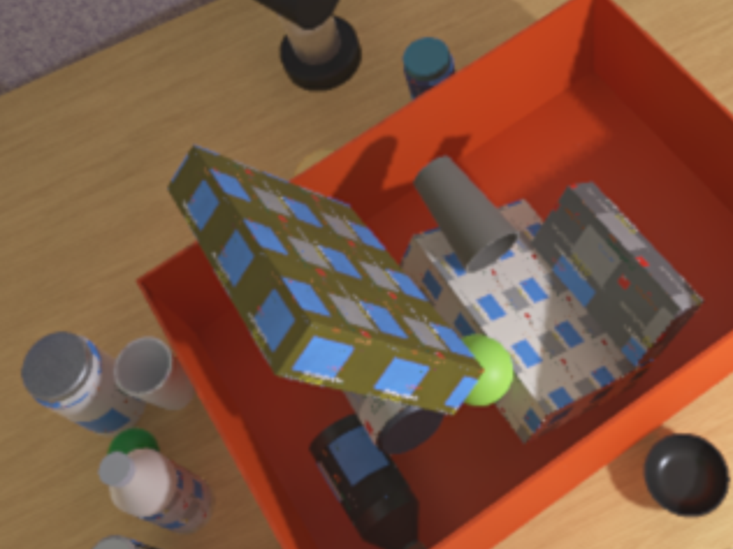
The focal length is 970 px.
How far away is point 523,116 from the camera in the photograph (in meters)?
1.20

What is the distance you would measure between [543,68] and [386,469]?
1.637 ft

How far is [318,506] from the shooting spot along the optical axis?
1.07 m

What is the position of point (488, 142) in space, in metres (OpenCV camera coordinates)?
(0.153, -0.165, 1.200)

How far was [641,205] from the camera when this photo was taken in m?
1.13

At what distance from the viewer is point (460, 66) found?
4.118 feet

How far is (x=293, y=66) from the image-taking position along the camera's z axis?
1.26m

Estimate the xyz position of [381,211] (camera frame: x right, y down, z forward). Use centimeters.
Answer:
(1.9, -7.7, 119.2)

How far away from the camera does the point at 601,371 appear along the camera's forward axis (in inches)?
38.45

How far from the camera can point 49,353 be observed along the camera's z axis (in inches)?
40.73

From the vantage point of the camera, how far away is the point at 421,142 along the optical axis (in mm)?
1117

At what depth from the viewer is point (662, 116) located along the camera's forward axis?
111.1 cm

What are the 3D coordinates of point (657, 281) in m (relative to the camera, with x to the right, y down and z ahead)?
(0.282, 0.007, 0.935)
